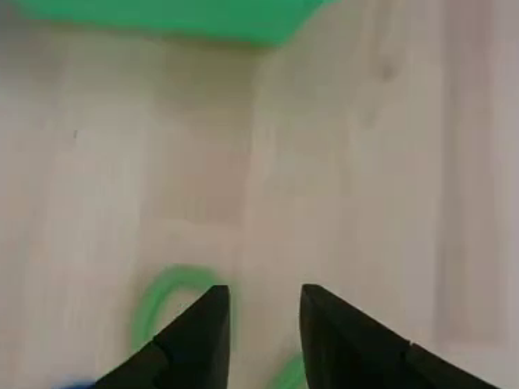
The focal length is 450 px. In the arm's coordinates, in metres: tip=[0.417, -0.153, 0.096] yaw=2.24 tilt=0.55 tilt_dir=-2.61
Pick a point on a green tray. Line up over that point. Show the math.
Green tray: at (251, 8)
Spot straight below the gripper: (214, 312)
Offset right in the image ≈ 0.009 m
Offset up in the image ≈ 0.118 m
Image right, in the arm's axes = (cos(yaw), sin(yaw)) = (cos(2.24), sin(2.24)) = (-0.620, 0.784)
Image up, in the arm's axes = (-sin(yaw), cos(yaw)) = (-0.784, -0.620)
Move = offset right × image right + offset up × image up = 0.009 × (-0.620, 0.784) + 0.118 × (-0.784, -0.620) = (-0.098, -0.066) m
New position = tip + move = (0.417, -0.153) + (-0.098, -0.066) = (0.319, -0.219) m
Distance to move = √((-0.098)² + (-0.066)²) = 0.118 m
Already lined up (within 0.02 m)? 0.118 ≥ 0.02, so no
